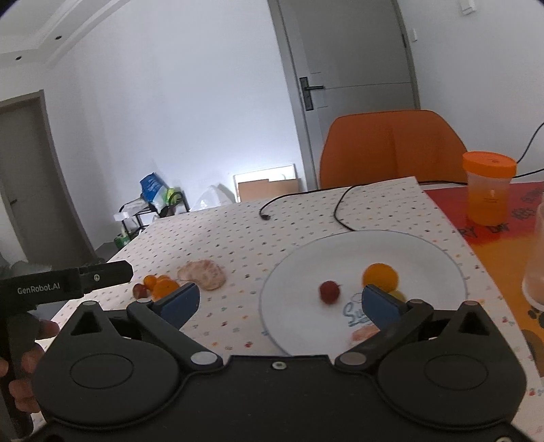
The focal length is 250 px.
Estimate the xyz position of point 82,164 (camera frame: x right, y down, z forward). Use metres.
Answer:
(-2.082, -0.645, 2.029)

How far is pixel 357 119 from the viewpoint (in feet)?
2.349

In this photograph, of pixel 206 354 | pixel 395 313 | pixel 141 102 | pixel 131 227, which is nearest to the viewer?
pixel 206 354

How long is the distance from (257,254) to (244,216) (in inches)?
6.75

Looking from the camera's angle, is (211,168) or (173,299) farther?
(211,168)

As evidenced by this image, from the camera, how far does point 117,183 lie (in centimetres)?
208.0

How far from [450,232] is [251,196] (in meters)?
1.633

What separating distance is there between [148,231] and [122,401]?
0.662m

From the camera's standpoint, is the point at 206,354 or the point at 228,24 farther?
the point at 228,24

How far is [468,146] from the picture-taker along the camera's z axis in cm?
95.9

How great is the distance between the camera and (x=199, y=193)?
2.010m

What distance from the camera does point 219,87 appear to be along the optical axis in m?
1.603

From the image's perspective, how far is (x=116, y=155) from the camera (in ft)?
6.388

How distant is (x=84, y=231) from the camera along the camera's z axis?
91.70 inches

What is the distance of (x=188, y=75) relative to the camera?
62.21 inches

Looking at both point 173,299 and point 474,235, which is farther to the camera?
point 474,235

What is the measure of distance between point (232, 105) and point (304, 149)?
612 mm

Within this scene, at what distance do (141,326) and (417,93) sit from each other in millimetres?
1906

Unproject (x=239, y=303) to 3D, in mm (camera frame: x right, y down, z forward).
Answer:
(-51, 97, 304)

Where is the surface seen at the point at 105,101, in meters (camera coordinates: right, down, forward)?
(-1.602, -1.132, 1.716)

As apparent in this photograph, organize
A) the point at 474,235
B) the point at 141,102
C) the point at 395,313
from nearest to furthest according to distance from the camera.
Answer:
the point at 395,313 < the point at 474,235 < the point at 141,102

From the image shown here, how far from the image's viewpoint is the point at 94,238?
2.445m

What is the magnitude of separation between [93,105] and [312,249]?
2.581 metres
